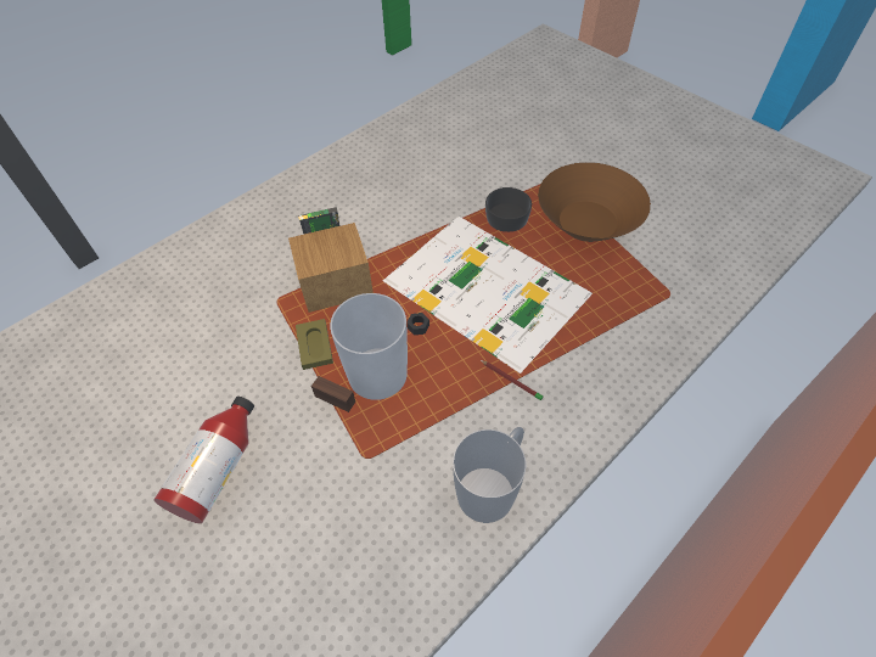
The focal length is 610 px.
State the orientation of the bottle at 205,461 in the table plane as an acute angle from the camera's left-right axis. about 70 degrees
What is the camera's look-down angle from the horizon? about 54 degrees
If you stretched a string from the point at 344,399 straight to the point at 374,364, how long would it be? about 4 inches
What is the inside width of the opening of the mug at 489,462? about 3 inches
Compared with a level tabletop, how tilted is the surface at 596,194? about 49 degrees
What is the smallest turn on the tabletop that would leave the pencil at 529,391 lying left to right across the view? about 38 degrees
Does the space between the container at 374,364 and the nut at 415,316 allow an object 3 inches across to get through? no
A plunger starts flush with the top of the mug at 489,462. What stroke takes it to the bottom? about 4 inches
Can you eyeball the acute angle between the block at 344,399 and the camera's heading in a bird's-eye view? about 62 degrees
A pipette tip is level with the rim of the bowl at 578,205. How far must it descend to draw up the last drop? about 2 inches
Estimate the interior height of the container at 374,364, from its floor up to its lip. about 5 inches
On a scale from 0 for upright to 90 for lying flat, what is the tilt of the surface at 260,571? about 90 degrees
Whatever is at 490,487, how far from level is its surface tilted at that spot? about 0 degrees
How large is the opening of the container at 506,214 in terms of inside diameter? about 3 inches
